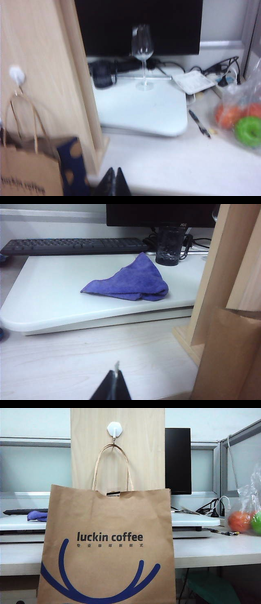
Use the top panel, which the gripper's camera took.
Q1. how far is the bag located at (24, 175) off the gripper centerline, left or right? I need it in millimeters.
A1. left 206 mm

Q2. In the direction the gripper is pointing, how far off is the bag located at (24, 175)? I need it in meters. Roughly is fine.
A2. approximately 0.16 m

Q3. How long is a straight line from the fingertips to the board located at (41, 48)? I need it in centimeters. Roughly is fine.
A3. approximately 28 cm

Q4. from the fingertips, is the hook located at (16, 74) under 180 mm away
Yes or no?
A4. no

